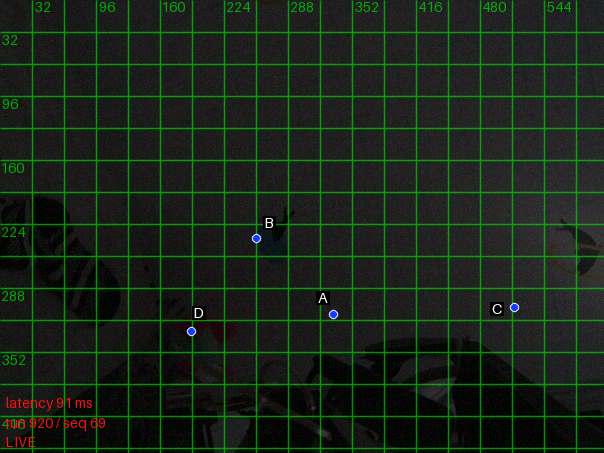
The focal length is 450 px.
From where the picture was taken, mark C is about 732mm away.
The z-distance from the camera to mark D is 683mm.
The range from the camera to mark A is 765mm.
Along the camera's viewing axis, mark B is 743mm out.
